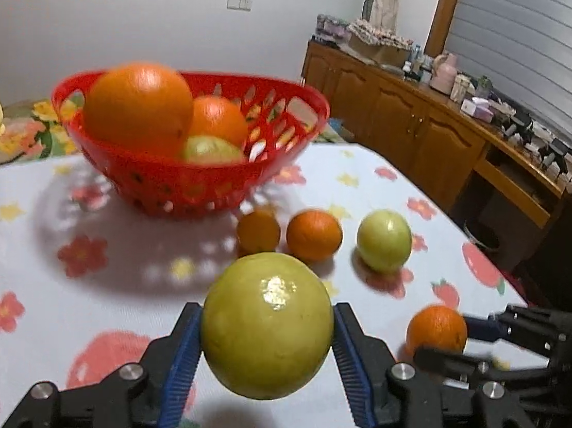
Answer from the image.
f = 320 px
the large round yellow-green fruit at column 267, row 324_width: 0.044 m
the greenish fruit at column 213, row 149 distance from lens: 0.237 m
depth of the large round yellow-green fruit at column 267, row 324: 0.091 m
